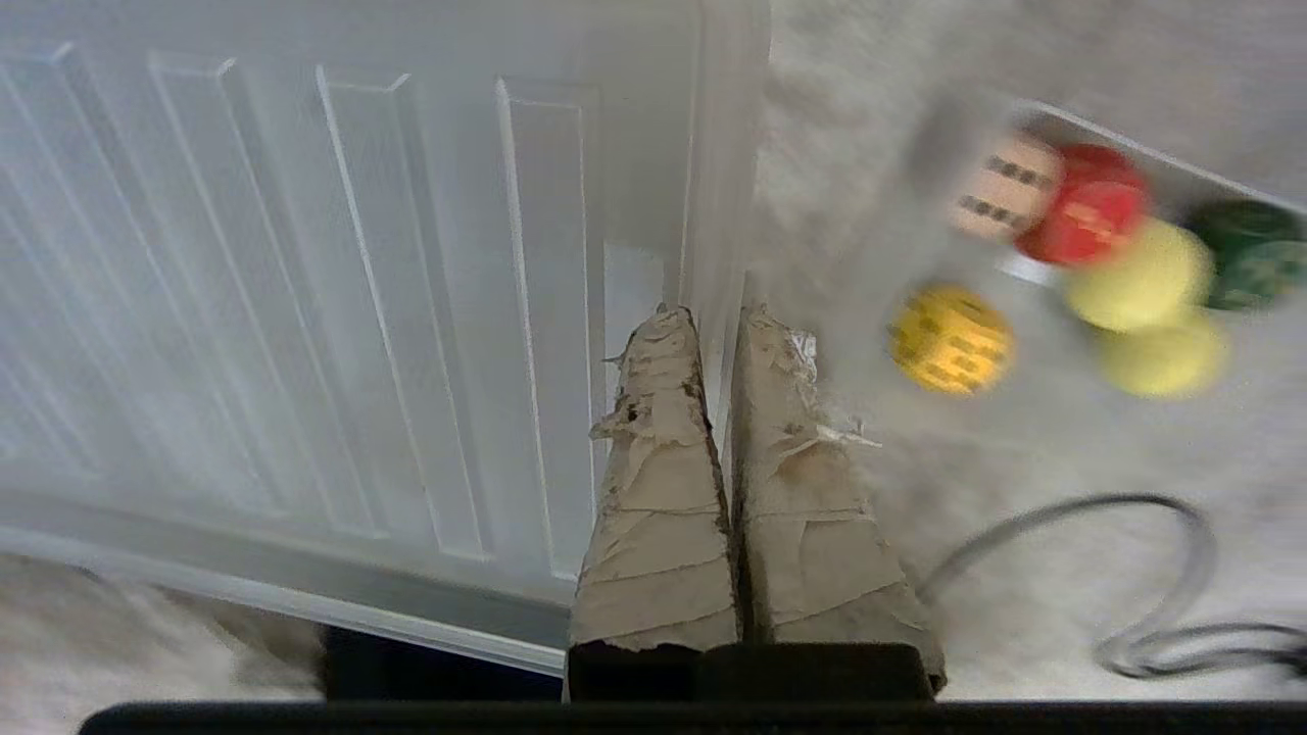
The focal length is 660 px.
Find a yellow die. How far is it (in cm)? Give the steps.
Position in the image: (951, 348)
Endpoints: (904, 312), (1001, 373)
Size in the image = sqrt((1001 - 904)^2 + (373 - 312)^2) = 115 px
Real size: about 6.5 cm
Depth = focal length * real size / size in the image = 660 * 6.5 / 115 = 37.3 cm
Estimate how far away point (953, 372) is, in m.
0.381
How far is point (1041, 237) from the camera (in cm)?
33.7
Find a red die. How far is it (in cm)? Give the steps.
Position in the image: (1082, 233)
Endpoints: (1063, 264), (1117, 152)
Size in the image = sqrt((1117 - 1063)^2 + (264 - 152)^2) = 124 px
Real size: about 5.9 cm
Depth = focal length * real size / size in the image = 660 * 5.9 / 124 = 31.4 cm
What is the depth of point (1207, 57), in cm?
33.2
